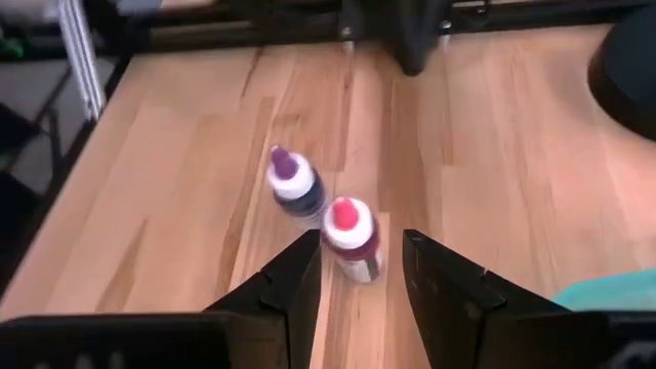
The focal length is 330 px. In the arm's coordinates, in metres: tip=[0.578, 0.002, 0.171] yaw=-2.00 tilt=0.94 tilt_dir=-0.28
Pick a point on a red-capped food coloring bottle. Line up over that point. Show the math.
Red-capped food coloring bottle: at (352, 240)
Where the gripper would land: (389, 328)
Offset right in the picture ≈ -0.014 m
Offset up in the picture ≈ 0.032 m
Picture right, in the arm's axes = (cos(yaw), sin(yaw)) = (cos(-2.00), sin(-2.00)) = (-0.416, -0.909)
Picture up, in the arm's axes = (-sin(yaw), cos(yaw)) = (0.909, -0.416)
Move = offset right × picture right + offset up × picture up = -0.014 × (-0.416, -0.909) + 0.032 × (0.909, -0.416) = (0.035, -0.001) m
Goal = tip + move = (0.578, 0.002) + (0.035, -0.001) = (0.613, 0.001) m
Length of the move = √(0.035² + (-0.001)²) = 0.035 m
Lined up to begin with (within 0.02 m)? 0.035 ≥ 0.02, so no
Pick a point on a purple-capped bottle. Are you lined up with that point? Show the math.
Purple-capped bottle: at (294, 179)
Where the gripper would land: (389, 328)
Offset right in the picture ≈ -0.047 m
Offset up in the picture ≈ 0.072 m
Picture right, in the arm's axes = (cos(yaw), sin(yaw)) = (cos(-2.00), sin(-2.00)) = (-0.416, -0.909)
Picture up, in the arm's axes = (-sin(yaw), cos(yaw)) = (0.909, -0.416)
Move = offset right × picture right + offset up × picture up = -0.047 × (-0.416, -0.909) + 0.072 × (0.909, -0.416) = (0.085, 0.013) m
Goal = tip + move = (0.578, 0.002) + (0.085, 0.013) = (0.663, 0.015) m
Length of the move = √(0.085² + 0.013²) = 0.086 m
Lined up (within 0.02 m)? 0.086 ≥ 0.02, so no
